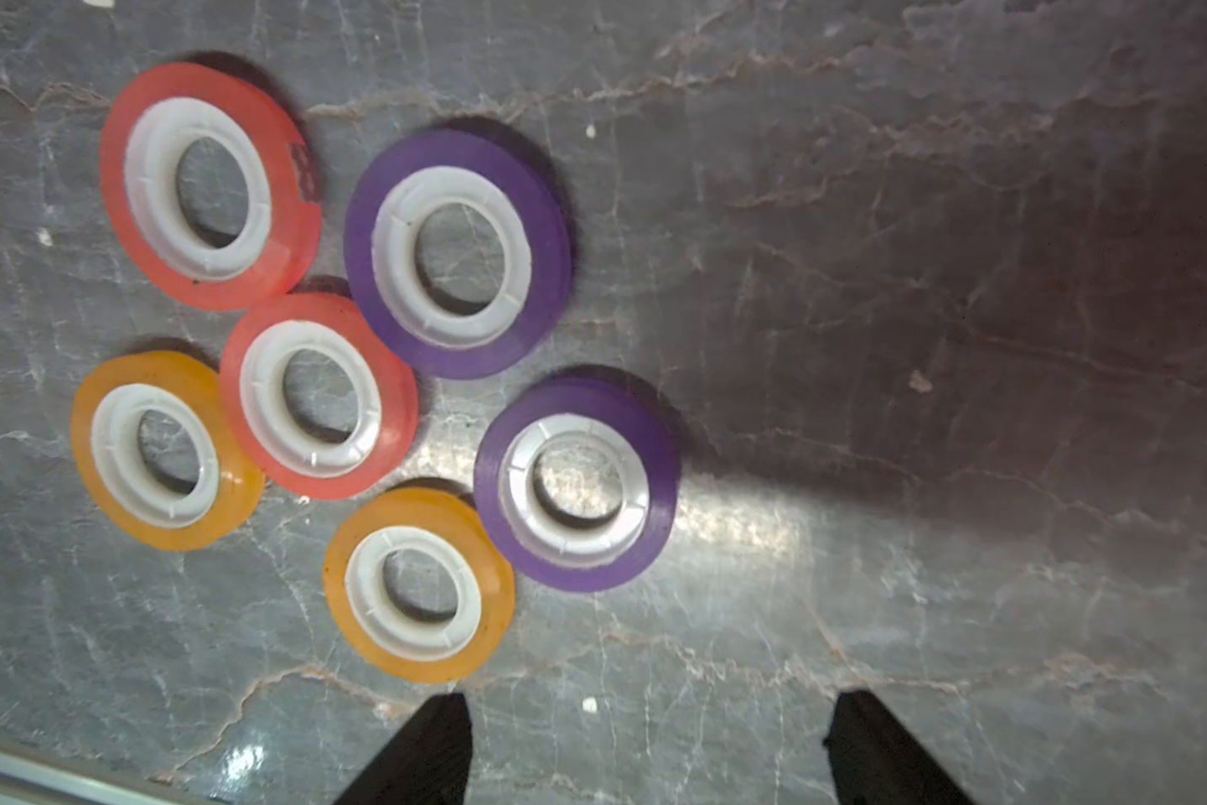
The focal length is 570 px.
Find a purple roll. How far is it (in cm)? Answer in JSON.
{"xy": [437, 170], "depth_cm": 13.0}
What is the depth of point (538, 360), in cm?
14.7
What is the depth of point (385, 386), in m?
0.145
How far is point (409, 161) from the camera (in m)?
0.131
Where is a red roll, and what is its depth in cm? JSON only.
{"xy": [313, 467], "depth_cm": 15.6}
